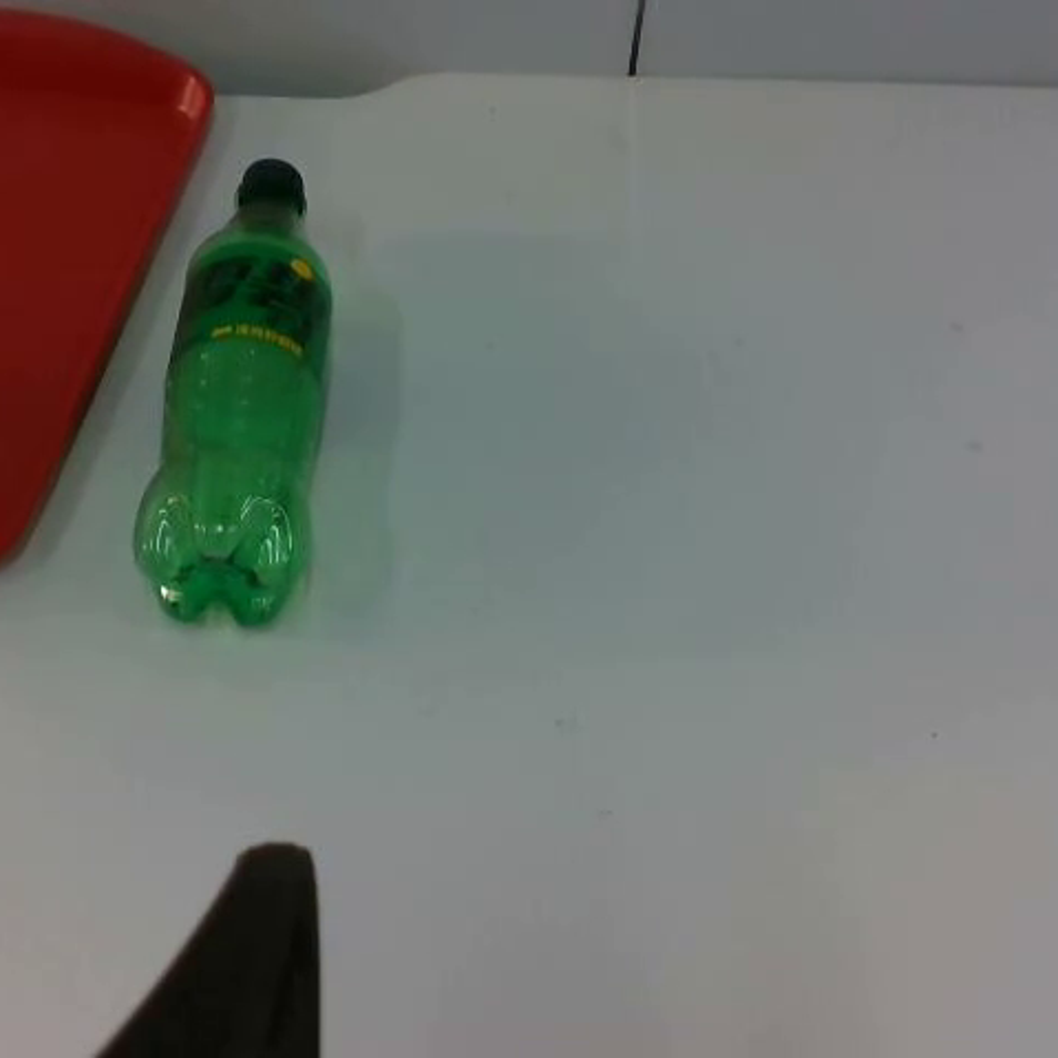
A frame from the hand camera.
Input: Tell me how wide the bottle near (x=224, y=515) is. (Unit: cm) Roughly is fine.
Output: About 6 cm, judging by the image.
